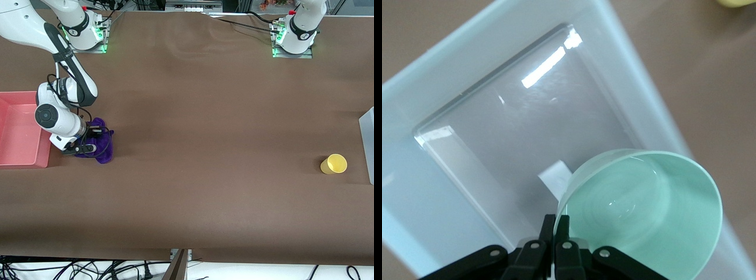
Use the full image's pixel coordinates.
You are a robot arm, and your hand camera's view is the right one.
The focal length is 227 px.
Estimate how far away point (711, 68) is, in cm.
25.3
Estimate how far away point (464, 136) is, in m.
0.263
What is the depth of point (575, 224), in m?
0.196
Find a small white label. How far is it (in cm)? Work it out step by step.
Location: (555, 175)
Opposite edges: (547, 189), (570, 171)
Span in pixels = √((570 − 547)² + (189 − 171)²) = 29 px
Real span ≈ 3.6 cm
Depth = focal length × real span ÷ span in pixels = 227 × 3.6 ÷ 29 = 28.2 cm
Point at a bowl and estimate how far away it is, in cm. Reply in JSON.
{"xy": [645, 216], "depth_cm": 20.0}
